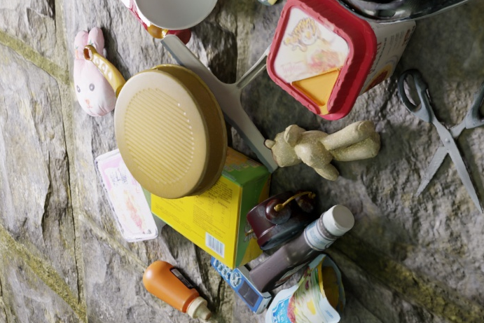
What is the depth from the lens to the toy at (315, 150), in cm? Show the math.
Opposite edges: (265, 145), (380, 139)
Real size across the line of sight ≈ 14.4 cm
Size in pixels = √((380 − 265)² + (145 − 139)²) = 115 px
Focal length ≈ 640 px
Depth = focal length × real size ÷ size in pixels = 640 × 14.4 ÷ 115 = 80.1 cm
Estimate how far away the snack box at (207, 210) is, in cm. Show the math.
Opposite edges: (152, 194), (248, 262)
Real size across the line of sight ≈ 18.6 cm
Size in pixels = √((248 − 152)² + (262 − 194)²) = 118 px
Depth = focal length × real size ÷ size in pixels = 640 × 18.6 ÷ 118 = 100.9 cm
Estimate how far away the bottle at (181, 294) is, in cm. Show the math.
Opposite edges: (144, 271), (211, 313)
Real size across the line of sight ≈ 14.8 cm
Size in pixels = √((211 − 144)² + (313 − 271)²) = 79 px
Depth = focal length × real size ÷ size in pixels = 640 × 14.8 ÷ 79 = 119.9 cm
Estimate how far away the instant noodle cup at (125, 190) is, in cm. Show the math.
Opposite edges: (103, 153), (149, 239)
Real size across the line of sight ≈ 18.0 cm
Size in pixels = √((149 − 103)² + (239 − 153)²) = 98 px
Depth = focal length × real size ÷ size in pixels = 640 × 18.0 ÷ 98 = 117.6 cm
